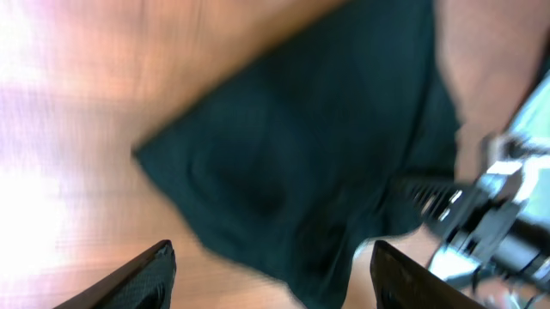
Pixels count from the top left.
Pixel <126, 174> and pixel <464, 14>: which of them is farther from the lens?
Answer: Pixel <464, 14> sits farther back.
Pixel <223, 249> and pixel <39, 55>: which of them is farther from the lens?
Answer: Pixel <223, 249> sits farther back.
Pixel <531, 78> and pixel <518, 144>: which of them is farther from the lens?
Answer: Pixel <531, 78> sits farther back.
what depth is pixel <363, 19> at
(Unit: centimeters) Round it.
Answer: 24 cm from the camera.
